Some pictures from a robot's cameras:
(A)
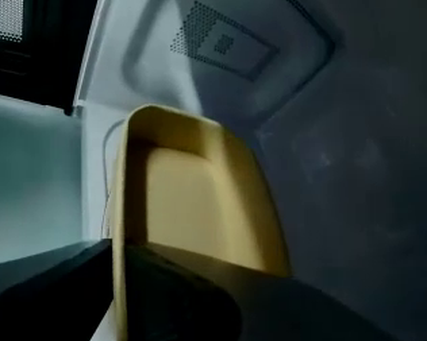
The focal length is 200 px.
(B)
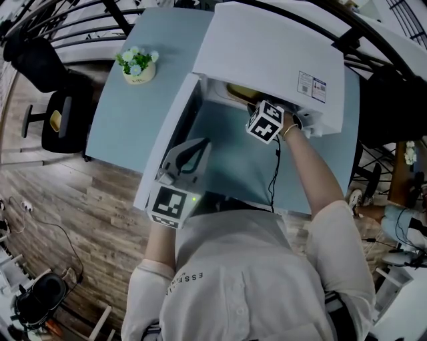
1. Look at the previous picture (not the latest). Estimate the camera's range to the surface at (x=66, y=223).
roughly 15.5cm
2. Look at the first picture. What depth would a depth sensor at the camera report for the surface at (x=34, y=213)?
roughly 13.8cm
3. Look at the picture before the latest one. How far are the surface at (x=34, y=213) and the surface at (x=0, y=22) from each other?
roughly 18.4cm
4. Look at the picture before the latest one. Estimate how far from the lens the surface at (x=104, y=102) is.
roughly 18.5cm
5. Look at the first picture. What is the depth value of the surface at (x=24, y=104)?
roughly 15.0cm
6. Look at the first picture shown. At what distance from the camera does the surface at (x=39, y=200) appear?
roughly 14.4cm
